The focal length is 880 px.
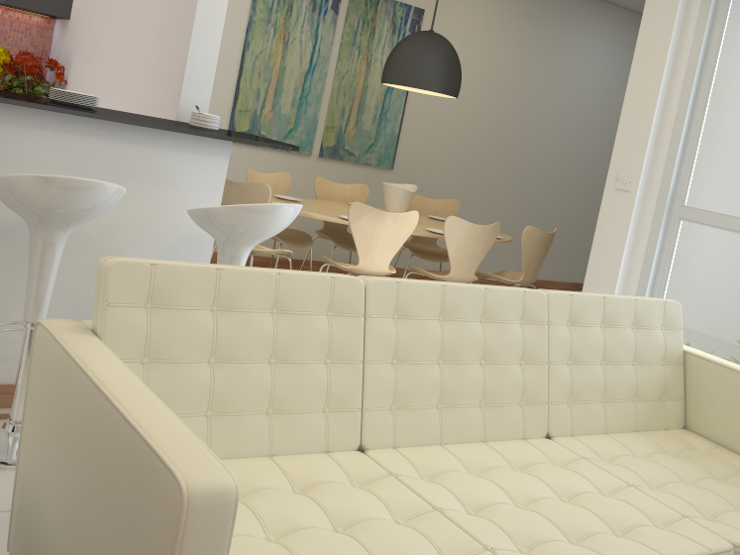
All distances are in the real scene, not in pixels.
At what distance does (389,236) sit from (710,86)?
2.15m

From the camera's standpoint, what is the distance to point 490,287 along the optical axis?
9.55ft

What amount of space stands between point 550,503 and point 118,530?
128 centimetres

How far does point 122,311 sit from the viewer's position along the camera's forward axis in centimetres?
217

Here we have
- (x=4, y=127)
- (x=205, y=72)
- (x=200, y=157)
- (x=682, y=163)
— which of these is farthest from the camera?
(x=682, y=163)

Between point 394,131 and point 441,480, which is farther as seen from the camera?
point 394,131

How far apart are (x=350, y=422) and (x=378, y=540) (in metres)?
0.53

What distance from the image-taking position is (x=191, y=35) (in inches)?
165

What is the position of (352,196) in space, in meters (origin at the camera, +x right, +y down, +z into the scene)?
(-0.15, -0.67, 7.21)

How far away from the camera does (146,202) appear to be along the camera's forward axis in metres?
3.64

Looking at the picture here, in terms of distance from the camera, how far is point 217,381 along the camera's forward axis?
2.32m

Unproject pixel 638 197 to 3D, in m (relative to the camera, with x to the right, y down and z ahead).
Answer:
(1.66, -0.49, 5.40)

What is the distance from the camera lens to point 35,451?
83.5 inches

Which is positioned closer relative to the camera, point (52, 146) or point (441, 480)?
point (441, 480)

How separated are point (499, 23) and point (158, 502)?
7.67 metres

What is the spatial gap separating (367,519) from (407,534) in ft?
0.34

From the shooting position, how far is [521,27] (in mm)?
8616

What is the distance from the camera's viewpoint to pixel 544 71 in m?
8.94

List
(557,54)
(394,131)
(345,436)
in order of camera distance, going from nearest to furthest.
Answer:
(345,436) < (394,131) < (557,54)

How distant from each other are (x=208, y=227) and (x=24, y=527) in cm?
148

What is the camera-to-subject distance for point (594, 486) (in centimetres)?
272

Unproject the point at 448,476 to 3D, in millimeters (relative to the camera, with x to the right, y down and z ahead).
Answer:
(221, 557, 2537)
